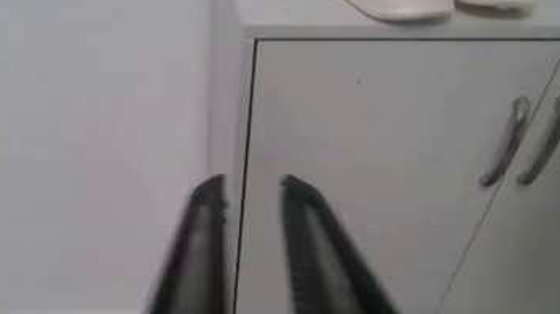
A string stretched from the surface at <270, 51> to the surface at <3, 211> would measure 24.2 inches.
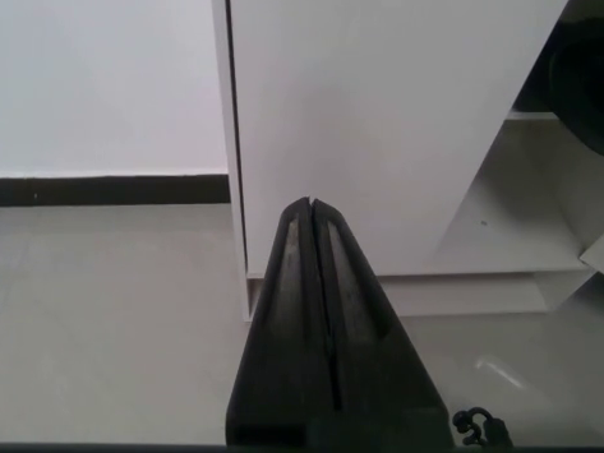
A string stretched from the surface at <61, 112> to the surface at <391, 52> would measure 22.1 inches.
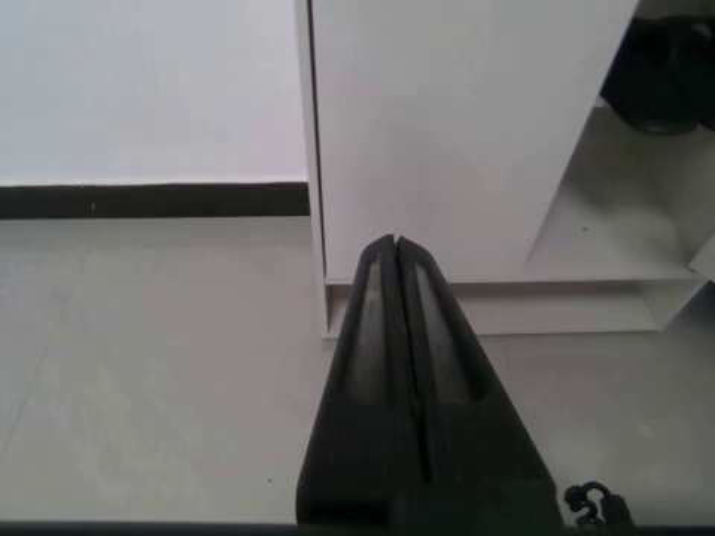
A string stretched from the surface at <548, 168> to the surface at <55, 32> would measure 25.7 inches.
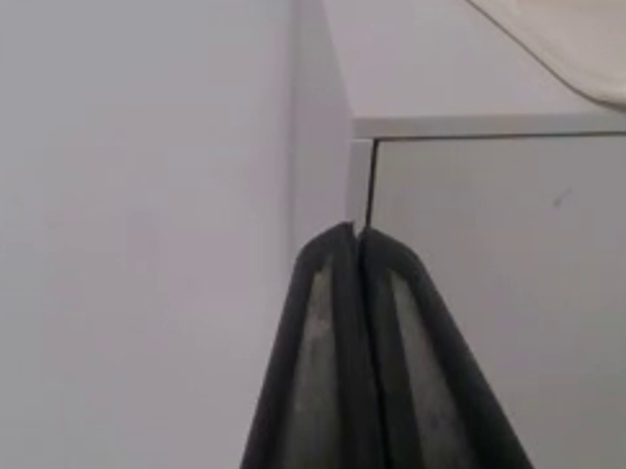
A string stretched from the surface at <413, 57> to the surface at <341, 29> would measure 1.8 inches.
